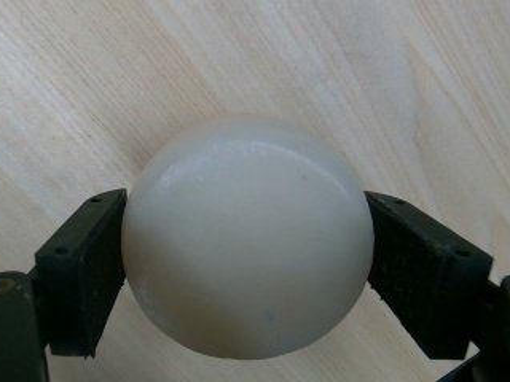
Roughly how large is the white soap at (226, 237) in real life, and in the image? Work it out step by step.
Physical span: about 5.8 cm
Endpoints: (123, 237), (372, 237)
Span in pixels = 372 - 123 = 249 px
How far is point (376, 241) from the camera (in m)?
0.09
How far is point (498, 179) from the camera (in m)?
0.15
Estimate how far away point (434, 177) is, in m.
0.15
